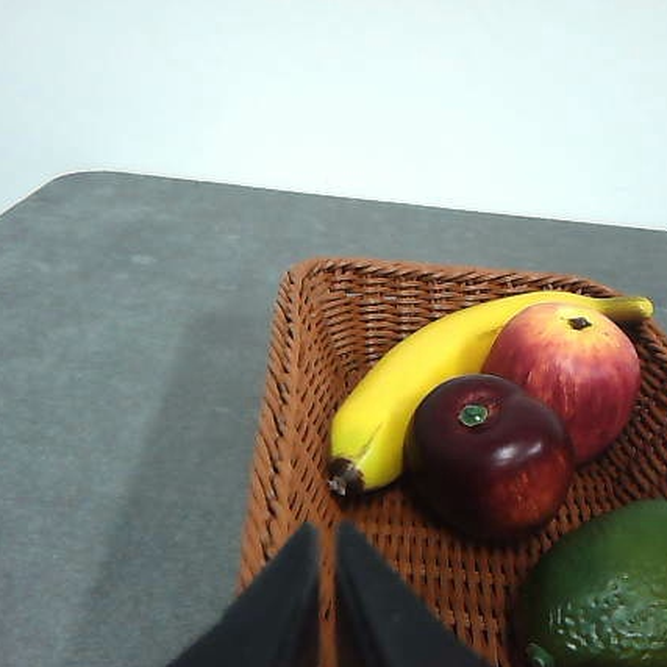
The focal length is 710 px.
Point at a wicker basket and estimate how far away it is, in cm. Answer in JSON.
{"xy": [344, 310], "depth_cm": 40.3}
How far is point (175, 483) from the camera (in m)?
0.32
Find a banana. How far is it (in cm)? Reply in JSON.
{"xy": [452, 344], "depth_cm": 34.9}
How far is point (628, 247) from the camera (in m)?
0.67
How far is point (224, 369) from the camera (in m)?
0.41
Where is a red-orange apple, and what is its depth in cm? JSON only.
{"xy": [563, 352], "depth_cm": 31.3}
